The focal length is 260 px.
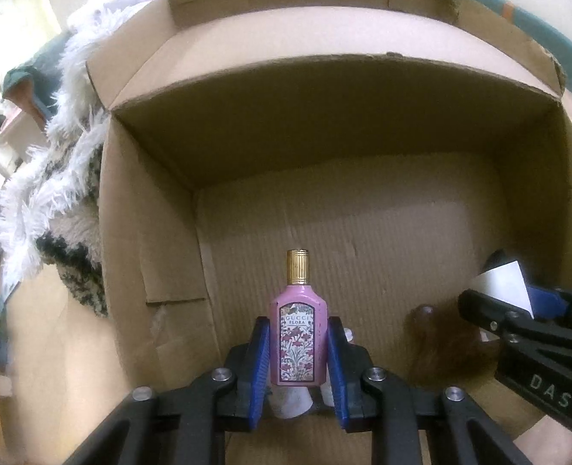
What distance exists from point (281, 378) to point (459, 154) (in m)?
0.224

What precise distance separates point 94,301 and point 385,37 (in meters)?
0.283

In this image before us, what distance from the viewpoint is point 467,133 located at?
15.6 centimetres

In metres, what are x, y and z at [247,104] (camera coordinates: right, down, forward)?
(-0.018, -0.058, 0.109)

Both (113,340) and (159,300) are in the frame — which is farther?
(113,340)

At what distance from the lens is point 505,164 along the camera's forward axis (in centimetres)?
17.6

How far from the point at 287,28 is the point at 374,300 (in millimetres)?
181

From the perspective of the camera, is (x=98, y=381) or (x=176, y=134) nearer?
(x=176, y=134)

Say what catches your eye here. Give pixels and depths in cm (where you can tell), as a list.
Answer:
- shaggy white rug (56, 202)
- white bottle (292, 404): 13.6 cm
- pink Gucci Flora perfume bottle (298, 340): 10.4 cm
- gold cap (298, 266): 11.4 cm
- cardboard box (150, 237): 11.2 cm

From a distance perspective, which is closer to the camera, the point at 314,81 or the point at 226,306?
the point at 314,81

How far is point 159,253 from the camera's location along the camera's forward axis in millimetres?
118

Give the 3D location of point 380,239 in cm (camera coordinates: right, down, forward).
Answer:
(6.7, 0.4, 17.8)

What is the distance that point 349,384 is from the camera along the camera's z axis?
0.229ft

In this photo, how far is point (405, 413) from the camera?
5.3 centimetres

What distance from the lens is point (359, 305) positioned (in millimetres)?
169

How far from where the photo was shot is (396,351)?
0.523 feet

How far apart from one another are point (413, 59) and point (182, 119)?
107mm

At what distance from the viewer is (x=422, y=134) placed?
0.520 feet
